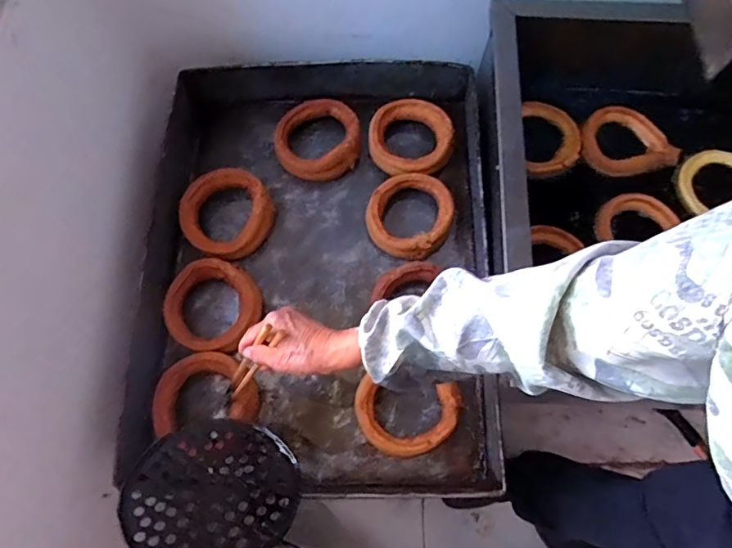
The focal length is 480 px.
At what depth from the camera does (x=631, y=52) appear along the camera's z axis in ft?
2.919

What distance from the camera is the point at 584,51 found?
903 mm

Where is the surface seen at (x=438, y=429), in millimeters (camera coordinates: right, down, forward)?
(119, 256, 792)

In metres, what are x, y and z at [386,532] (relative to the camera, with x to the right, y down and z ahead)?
(0.054, 0.698, 1.300)

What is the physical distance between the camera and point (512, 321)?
38.3 cm

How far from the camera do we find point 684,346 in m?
0.301

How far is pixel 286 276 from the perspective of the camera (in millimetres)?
910

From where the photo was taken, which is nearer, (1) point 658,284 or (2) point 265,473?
(1) point 658,284

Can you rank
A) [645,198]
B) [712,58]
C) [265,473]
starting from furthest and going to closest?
1. [645,198]
2. [265,473]
3. [712,58]

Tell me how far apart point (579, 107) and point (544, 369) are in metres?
0.839

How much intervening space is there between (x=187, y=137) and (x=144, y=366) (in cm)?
49.4

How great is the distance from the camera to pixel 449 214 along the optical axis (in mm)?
874

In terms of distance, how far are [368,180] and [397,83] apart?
8.24 inches

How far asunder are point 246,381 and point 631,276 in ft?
2.101

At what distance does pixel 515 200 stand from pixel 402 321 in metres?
0.361

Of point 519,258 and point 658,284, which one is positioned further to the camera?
point 519,258

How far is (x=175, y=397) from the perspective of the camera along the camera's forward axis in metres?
0.825

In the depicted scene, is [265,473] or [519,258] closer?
[265,473]

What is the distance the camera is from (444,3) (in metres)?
0.936

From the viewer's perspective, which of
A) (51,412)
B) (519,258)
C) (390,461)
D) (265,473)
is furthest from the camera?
(51,412)

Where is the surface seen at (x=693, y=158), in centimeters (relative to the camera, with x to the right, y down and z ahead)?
(64.6, -22.9, 95.3)

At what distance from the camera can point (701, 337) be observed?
0.955 ft

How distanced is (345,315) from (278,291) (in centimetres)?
13.3
